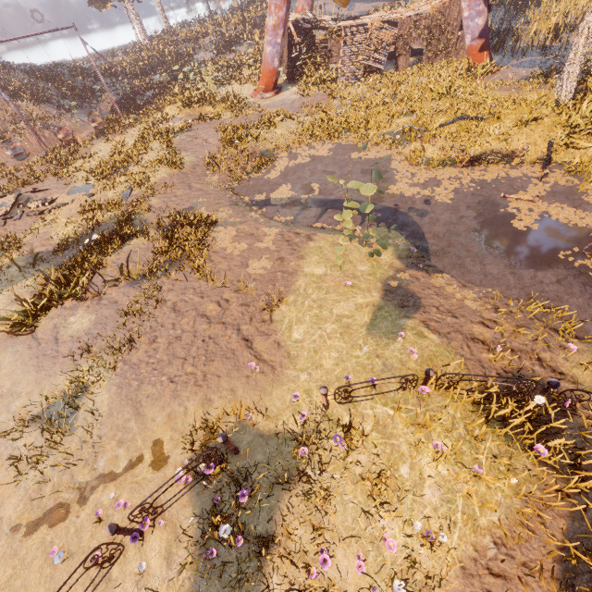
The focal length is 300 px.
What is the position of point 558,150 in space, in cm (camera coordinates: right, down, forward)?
(1082, -601, 1221)

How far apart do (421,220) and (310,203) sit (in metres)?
4.55

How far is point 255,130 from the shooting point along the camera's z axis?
59.2 ft

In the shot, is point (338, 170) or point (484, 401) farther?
point (338, 170)

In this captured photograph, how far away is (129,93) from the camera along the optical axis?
3030 cm

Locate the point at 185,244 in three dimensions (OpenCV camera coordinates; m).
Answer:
(-3.97, -1.84, 10.62)

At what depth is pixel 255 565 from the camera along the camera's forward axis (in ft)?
15.5

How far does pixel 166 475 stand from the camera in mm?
5777

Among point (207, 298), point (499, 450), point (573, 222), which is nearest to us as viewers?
point (499, 450)

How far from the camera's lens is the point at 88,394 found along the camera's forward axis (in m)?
7.27

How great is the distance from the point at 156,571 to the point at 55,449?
346 centimetres

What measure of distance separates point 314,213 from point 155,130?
1438 cm

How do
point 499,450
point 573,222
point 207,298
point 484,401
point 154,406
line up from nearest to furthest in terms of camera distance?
point 499,450 → point 484,401 → point 154,406 → point 207,298 → point 573,222

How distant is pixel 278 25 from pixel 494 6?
91.3 feet

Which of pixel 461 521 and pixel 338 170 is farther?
pixel 338 170

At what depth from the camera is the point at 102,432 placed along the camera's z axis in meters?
6.60

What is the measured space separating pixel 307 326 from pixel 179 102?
23404mm

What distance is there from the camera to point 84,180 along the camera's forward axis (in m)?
17.2

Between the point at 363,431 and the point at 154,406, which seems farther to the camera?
the point at 154,406

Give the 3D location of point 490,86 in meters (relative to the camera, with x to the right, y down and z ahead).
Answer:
(11.27, -12.12, 17.12)

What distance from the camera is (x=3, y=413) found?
728 cm

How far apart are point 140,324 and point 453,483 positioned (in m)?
8.30

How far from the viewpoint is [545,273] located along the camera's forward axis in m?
8.41
